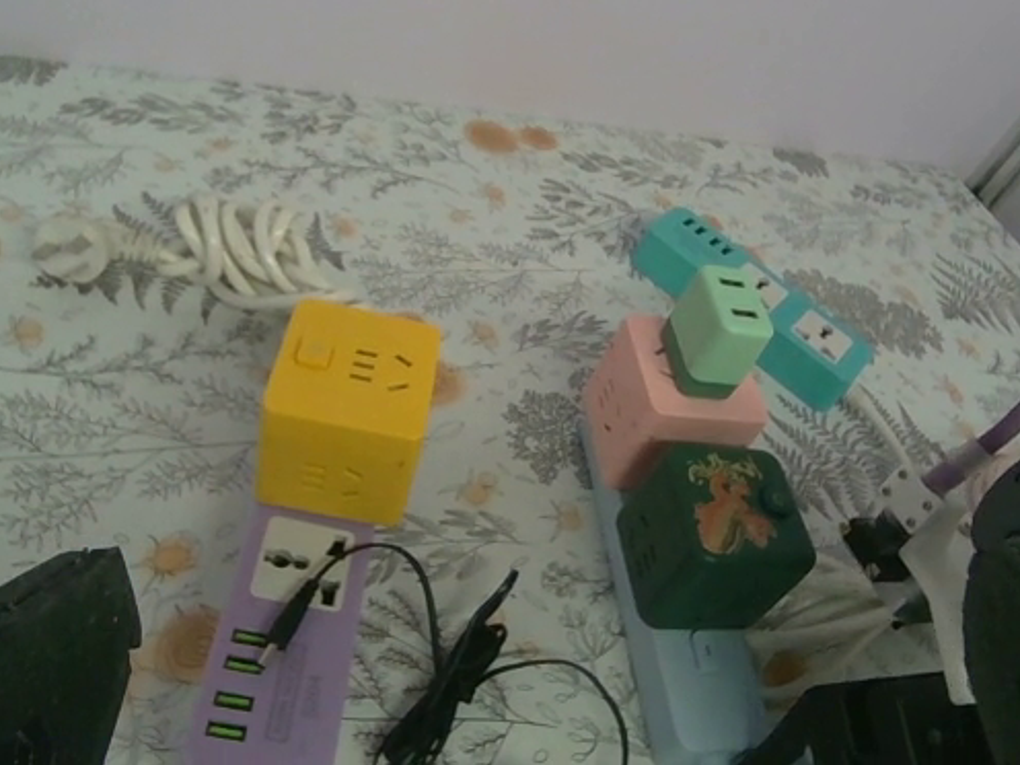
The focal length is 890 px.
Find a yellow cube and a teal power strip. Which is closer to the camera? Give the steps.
Yellow cube: at (356, 367), depth ~ 33.5 cm
Teal power strip: at (815, 356), depth ~ 53.5 cm
Comparison: 33.5 < 53.5
Closer: yellow cube
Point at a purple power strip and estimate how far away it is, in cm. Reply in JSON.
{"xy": [264, 722], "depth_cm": 29.2}
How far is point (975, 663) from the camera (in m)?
0.092
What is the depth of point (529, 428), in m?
0.461
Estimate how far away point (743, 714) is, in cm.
35.5
